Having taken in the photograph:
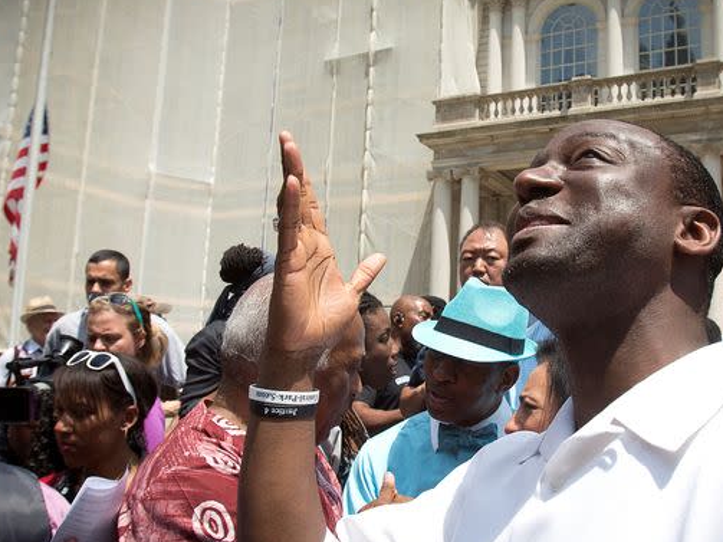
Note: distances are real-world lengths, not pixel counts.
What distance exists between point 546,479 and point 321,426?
860mm

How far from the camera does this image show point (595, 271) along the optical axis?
4.50 feet

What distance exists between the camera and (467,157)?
1595cm

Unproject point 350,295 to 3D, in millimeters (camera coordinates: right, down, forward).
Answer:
(-22, 52, 1502)

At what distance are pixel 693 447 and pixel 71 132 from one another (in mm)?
17674

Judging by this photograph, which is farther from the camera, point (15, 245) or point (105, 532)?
point (15, 245)

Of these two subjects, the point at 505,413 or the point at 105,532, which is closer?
the point at 105,532

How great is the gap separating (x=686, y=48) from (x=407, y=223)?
8314mm

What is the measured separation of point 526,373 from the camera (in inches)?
148

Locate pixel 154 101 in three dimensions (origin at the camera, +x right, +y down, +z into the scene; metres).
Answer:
(-5.05, -4.18, 18.42)

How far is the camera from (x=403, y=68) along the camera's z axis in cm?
1744

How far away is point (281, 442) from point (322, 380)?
58 centimetres

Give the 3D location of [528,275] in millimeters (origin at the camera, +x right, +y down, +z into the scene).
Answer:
(335, 9, 1394)

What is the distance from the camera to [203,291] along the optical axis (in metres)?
18.9

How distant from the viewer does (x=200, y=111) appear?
1909 cm

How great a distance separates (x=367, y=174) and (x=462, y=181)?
2.47 metres

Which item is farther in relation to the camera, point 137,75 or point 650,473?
point 137,75

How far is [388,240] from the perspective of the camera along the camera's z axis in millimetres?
17076

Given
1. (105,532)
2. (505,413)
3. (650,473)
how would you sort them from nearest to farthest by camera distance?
(650,473) < (105,532) < (505,413)

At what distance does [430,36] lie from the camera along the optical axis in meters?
17.2

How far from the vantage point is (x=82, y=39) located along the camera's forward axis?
17.1 metres

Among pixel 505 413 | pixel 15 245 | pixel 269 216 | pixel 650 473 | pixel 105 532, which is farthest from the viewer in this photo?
pixel 269 216

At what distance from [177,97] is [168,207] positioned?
2828mm
